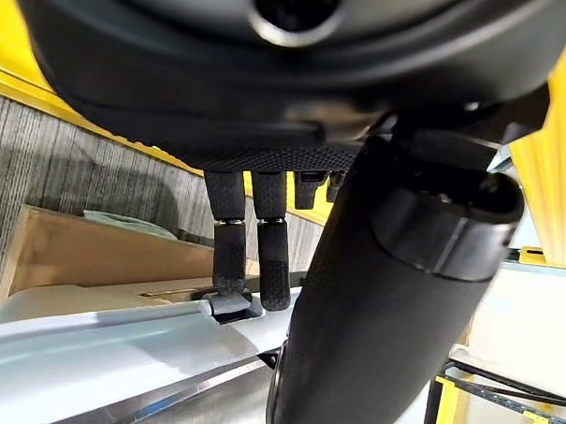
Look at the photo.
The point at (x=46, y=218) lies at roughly 12 inches from the camera.
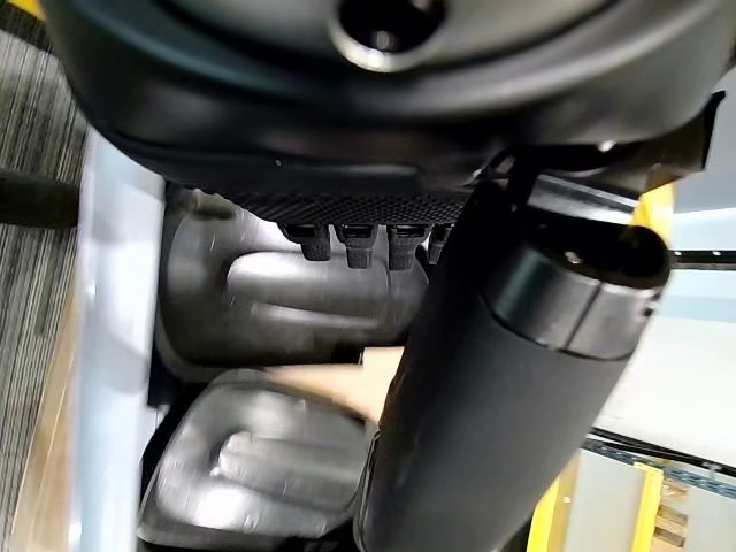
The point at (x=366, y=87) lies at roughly 2 inches from the camera.
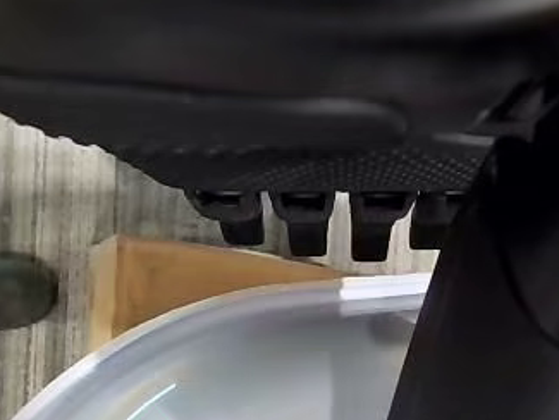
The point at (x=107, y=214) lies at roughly 21 inches from the camera.
